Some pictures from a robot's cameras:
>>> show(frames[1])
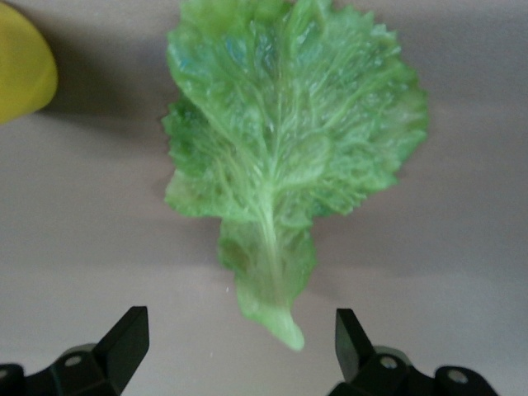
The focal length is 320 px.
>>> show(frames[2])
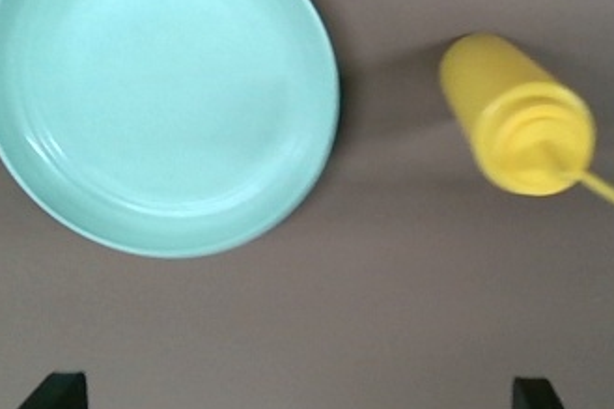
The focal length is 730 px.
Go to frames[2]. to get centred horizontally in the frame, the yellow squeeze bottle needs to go left.
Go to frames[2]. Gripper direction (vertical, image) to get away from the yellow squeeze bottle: down.
